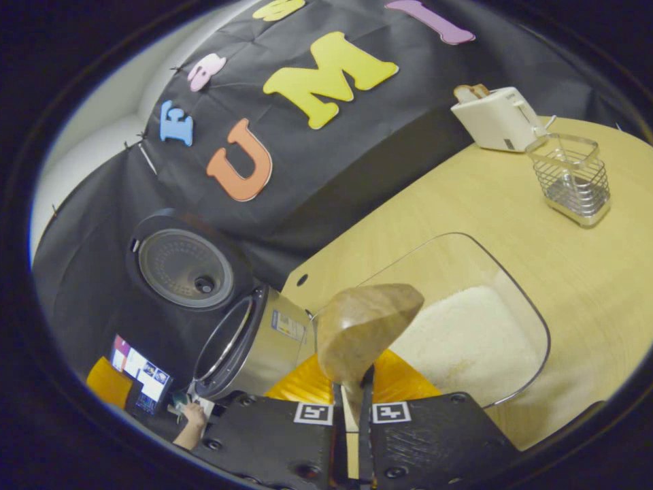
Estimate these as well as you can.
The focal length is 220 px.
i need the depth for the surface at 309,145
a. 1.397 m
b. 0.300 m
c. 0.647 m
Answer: c
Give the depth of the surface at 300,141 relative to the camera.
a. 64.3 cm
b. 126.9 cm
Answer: a
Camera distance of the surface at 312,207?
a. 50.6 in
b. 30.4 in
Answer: b
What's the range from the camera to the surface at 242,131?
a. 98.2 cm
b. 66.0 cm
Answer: b
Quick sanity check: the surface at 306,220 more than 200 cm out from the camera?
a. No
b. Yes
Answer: a
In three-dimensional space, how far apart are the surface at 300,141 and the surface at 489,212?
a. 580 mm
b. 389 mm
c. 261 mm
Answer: a
